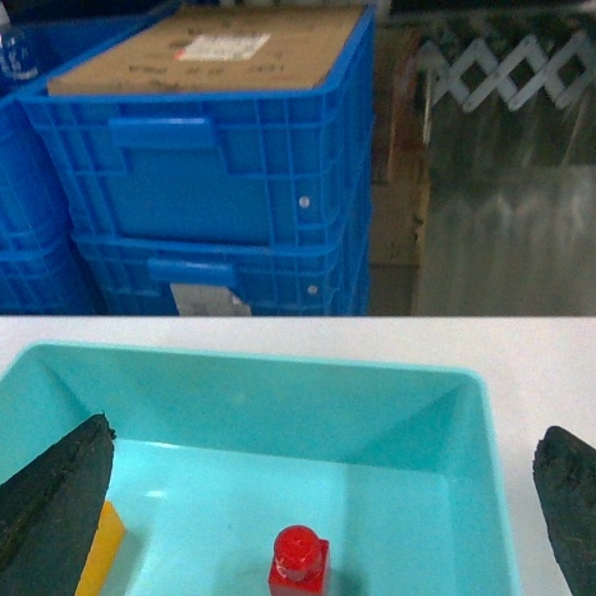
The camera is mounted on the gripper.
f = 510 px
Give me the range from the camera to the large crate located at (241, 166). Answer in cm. Roughly 49.1 centimetres.
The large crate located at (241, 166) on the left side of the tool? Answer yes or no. Yes.
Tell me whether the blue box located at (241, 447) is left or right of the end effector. Hmm, left.
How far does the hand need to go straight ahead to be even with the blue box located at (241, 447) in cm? 21.5 centimetres in the pointing direction.
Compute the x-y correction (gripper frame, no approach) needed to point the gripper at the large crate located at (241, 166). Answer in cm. Move 5.0 centimetres left and 4.9 centimetres down.
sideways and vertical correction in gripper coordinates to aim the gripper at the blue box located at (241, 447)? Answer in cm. Move the gripper 4.0 centimetres left and 21.2 centimetres down.
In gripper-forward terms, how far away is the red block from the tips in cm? 9.4 centimetres.
